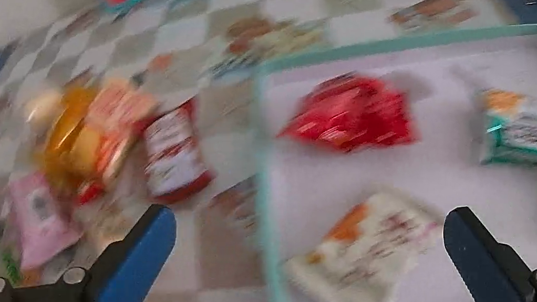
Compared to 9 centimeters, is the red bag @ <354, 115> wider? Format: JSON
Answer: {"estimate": false}
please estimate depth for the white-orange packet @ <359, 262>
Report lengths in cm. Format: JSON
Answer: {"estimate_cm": 17.0}
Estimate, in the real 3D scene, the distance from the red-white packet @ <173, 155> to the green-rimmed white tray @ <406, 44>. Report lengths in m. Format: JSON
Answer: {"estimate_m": 0.212}
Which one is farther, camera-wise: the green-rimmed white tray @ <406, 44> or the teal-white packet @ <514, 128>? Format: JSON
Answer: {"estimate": "green-rimmed white tray"}
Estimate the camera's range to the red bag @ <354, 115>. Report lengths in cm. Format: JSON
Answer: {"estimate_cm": 21.5}
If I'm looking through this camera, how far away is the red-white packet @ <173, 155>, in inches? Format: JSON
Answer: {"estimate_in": 8.9}
